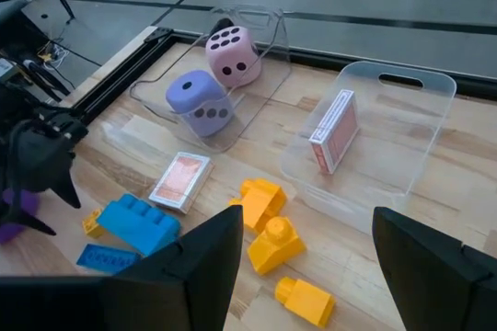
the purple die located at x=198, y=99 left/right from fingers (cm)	left 13.8
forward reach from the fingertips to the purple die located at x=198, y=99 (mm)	368
